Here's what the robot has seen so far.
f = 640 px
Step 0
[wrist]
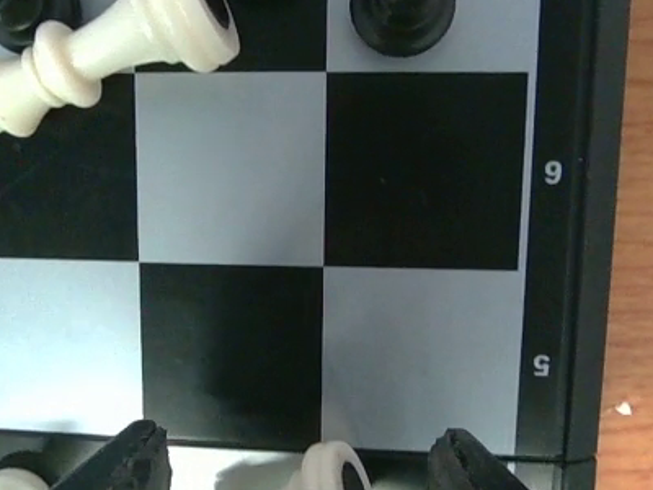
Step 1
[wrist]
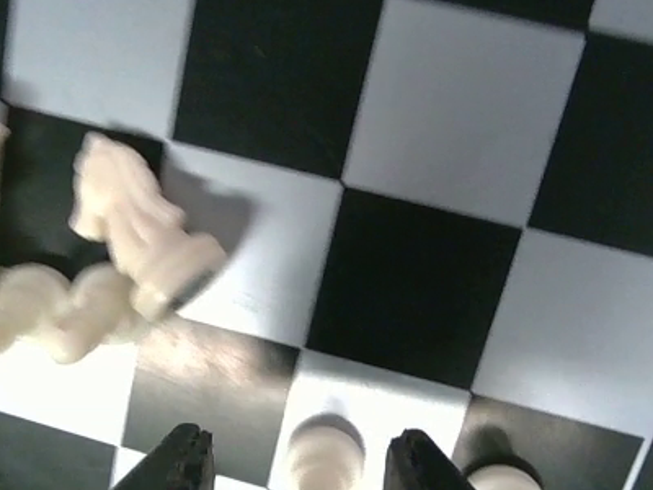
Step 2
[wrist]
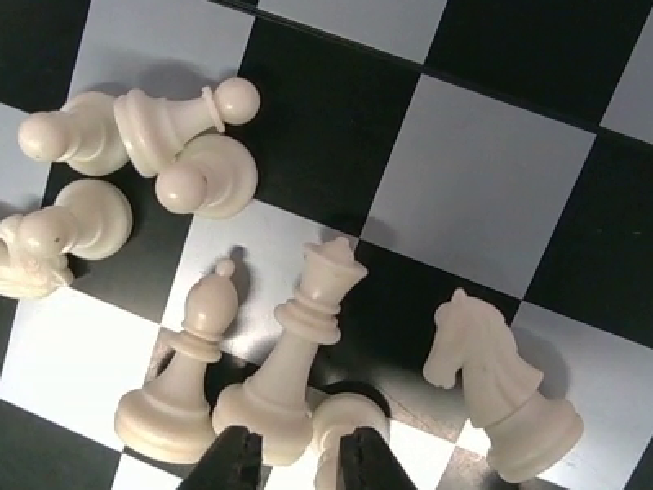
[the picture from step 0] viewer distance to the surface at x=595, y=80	10.0 centimeters.
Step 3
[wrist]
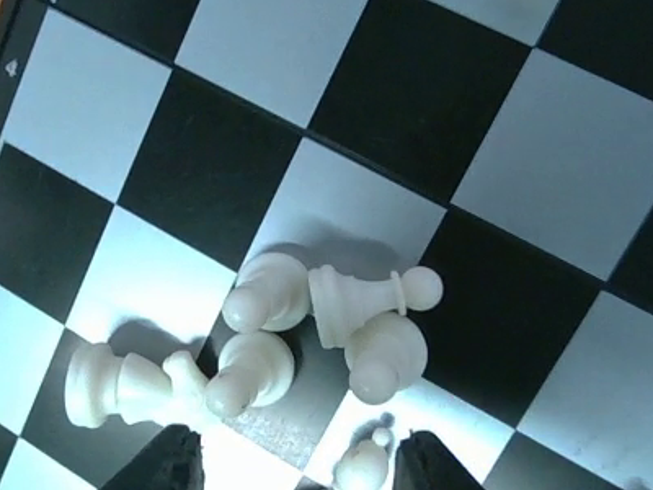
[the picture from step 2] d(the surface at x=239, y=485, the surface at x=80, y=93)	8.5 centimeters.
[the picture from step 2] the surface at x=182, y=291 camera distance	12.7 centimeters.
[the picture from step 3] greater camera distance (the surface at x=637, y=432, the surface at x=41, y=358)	The surface at x=41, y=358.
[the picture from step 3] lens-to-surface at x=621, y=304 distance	11.9 centimeters.
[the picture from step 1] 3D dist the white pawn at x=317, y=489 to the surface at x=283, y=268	3.9 centimeters.
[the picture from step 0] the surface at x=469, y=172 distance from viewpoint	10.3 centimeters.
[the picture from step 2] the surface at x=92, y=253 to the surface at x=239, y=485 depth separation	5.0 centimeters.
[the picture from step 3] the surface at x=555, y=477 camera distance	12.5 centimeters.
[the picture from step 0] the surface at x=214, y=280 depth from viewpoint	10.8 centimeters.
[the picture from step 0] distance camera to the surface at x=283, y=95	10.3 centimeters.
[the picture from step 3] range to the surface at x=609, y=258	11.8 centimeters.
